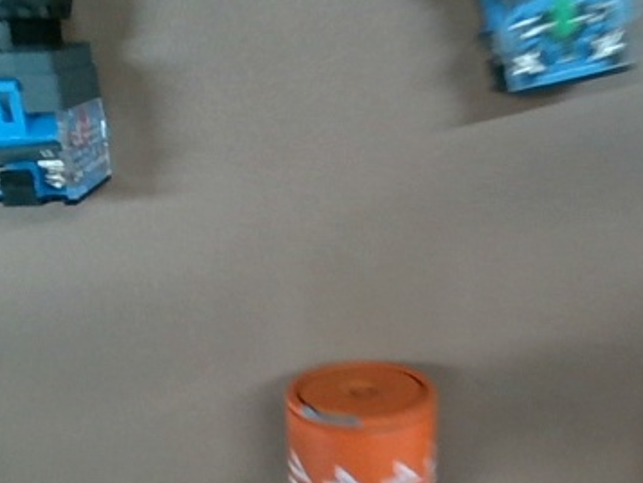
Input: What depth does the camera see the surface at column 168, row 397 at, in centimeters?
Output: 22.8 centimeters or so.
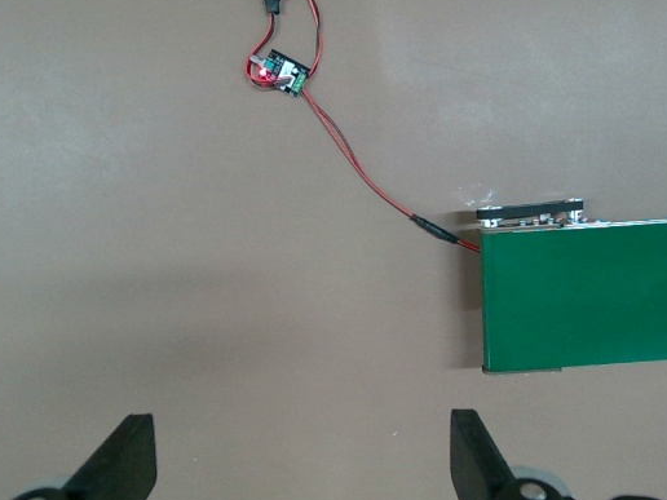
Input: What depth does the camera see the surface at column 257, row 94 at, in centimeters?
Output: 55.9 centimeters or so.
